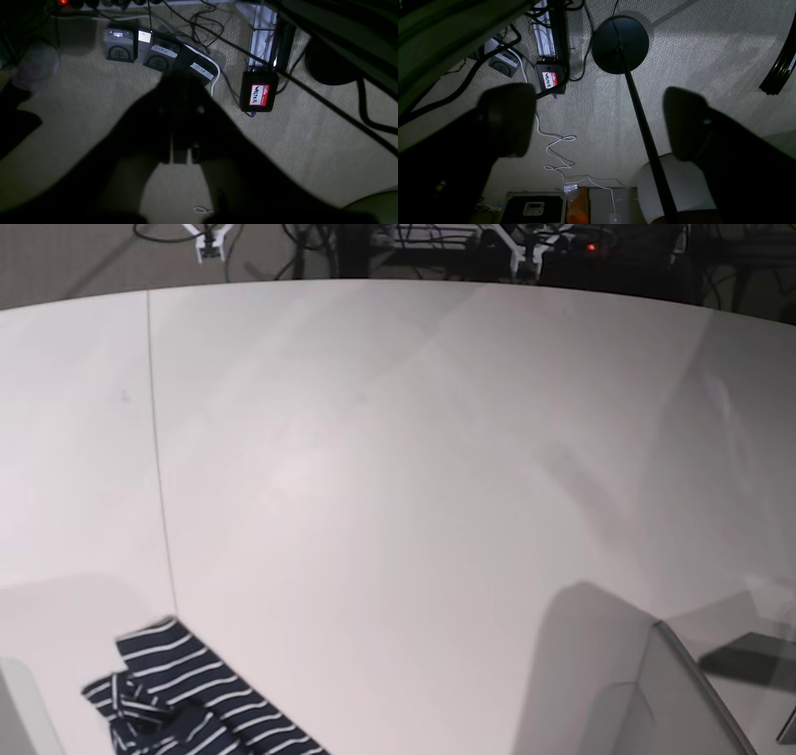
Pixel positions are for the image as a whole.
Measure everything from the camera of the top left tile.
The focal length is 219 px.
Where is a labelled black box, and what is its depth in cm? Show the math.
Position in the image: (259, 91)
Opposite edges: (258, 111), (259, 69)
Span in the image = sqrt((259 - 258)^2 + (111 - 69)^2) = 42 px
Real span ≈ 13.6 cm
Depth = focal length * real span / span in the image = 219 * 13.6 / 42 = 70.9 cm
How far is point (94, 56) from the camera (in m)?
0.725
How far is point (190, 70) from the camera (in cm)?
69.8
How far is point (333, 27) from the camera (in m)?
0.247
